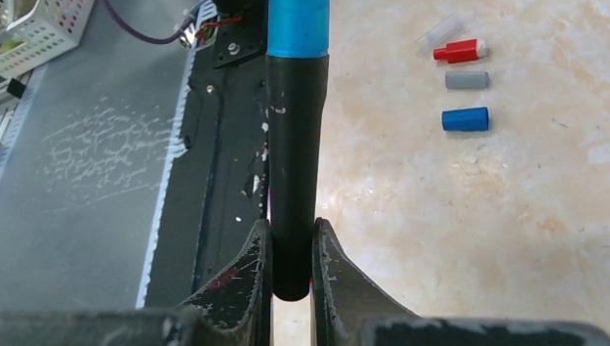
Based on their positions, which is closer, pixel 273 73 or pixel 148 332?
pixel 148 332

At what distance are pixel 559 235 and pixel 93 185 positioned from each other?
1.561 ft

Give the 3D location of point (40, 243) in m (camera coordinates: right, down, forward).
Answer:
(-0.313, 0.084, 0.497)

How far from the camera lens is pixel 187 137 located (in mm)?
452

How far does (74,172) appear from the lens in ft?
1.742

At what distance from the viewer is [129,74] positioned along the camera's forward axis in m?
0.579

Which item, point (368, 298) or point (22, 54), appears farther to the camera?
point (22, 54)

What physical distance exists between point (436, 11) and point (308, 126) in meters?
0.318

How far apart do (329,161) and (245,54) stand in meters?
0.183

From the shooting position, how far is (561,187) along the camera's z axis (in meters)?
0.262

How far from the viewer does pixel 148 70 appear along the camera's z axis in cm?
55.8

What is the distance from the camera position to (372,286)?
0.089 metres

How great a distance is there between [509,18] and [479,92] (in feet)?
0.238

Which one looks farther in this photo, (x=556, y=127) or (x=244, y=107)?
(x=244, y=107)

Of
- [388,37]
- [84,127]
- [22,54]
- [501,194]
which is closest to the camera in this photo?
[501,194]

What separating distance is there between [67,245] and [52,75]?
1.224ft

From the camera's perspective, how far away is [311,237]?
12.7 centimetres

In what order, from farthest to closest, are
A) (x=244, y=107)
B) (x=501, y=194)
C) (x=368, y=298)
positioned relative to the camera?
1. (x=244, y=107)
2. (x=501, y=194)
3. (x=368, y=298)

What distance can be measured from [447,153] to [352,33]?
17.1 centimetres

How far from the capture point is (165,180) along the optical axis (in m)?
0.440

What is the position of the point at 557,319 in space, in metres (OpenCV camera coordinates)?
(0.141, 0.081, 0.232)

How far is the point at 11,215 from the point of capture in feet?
1.837

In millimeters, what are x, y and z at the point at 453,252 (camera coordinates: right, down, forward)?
(97, 52, 276)
